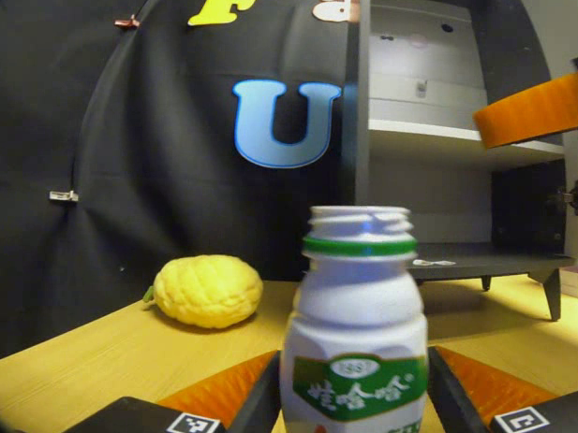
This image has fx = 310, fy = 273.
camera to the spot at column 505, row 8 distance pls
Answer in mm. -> 417 millimeters
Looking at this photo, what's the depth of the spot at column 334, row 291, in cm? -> 10.0 centimeters
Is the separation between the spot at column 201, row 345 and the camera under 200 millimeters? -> no
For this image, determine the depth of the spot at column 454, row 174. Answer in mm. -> 585 millimeters
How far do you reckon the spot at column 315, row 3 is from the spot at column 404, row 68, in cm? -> 53.7 centimeters
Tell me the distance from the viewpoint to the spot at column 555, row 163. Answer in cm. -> 35.8 centimeters
